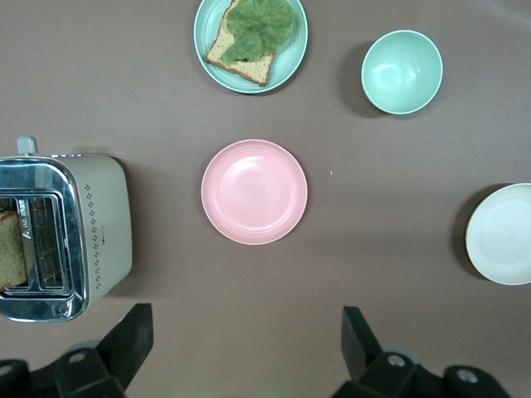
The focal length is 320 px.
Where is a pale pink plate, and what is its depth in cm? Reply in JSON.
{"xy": [255, 191], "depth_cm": 62.4}
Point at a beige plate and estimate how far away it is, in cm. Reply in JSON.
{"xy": [504, 235], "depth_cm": 60.6}
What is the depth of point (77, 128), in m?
0.611
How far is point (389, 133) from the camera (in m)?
0.600
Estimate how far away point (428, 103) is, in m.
0.589
